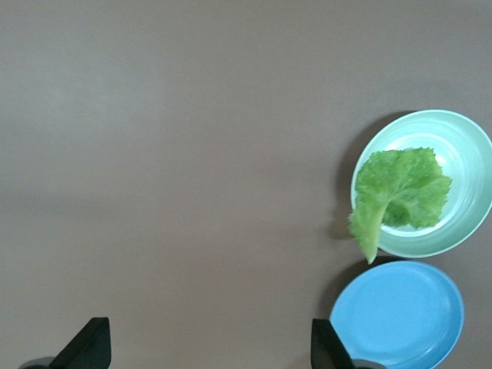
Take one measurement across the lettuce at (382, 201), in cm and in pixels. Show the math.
True size ≈ 14.2 cm
Edge pixels: (349, 221), (440, 167)
Apparent size = √((440 − 349)² + (221 − 167)²) = 106 px
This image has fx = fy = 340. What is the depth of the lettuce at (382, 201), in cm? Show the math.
Distance from the camera = focal length × true size / apparent size = 340 × 14.2 / 106 = 45.5 cm
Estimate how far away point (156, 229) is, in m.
0.484
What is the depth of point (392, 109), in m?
0.455
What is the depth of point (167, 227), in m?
0.483
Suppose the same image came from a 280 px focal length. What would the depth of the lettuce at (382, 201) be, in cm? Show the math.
Distance from the camera = focal length × true size / apparent size = 280 × 14.2 / 106 = 37.5 cm
